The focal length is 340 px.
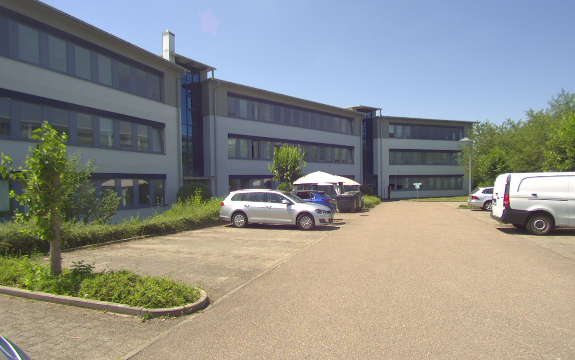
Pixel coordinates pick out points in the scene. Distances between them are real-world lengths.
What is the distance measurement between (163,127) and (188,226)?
11717mm

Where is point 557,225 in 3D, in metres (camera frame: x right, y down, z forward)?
(8.02, 1.30, 10.07)

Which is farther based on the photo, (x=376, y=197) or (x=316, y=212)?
(x=376, y=197)

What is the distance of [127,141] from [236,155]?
8.66 meters

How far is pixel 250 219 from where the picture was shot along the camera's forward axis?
13.0m

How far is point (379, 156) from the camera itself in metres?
41.8

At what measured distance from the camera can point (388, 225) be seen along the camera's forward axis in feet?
44.4

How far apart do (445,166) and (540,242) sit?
39.6m

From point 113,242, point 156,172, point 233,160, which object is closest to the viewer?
point 113,242

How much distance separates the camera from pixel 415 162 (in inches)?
1710

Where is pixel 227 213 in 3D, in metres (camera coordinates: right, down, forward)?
(-2.34, 1.26, 13.35)

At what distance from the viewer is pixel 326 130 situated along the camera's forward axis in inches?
1418

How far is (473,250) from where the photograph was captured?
306 inches

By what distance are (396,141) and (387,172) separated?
159 inches

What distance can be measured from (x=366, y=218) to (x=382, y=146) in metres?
26.2

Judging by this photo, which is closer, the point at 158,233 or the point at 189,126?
the point at 158,233

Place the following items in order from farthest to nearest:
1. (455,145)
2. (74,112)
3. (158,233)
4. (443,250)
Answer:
(455,145) > (74,112) > (158,233) > (443,250)

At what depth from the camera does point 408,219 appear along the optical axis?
15988mm

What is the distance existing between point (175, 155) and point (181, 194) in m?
3.32

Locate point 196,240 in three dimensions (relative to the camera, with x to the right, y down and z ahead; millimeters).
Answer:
(-2674, 1735, 10098)

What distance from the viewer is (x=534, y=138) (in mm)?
28403

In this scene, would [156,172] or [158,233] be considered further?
[156,172]

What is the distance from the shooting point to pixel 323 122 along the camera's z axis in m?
35.9
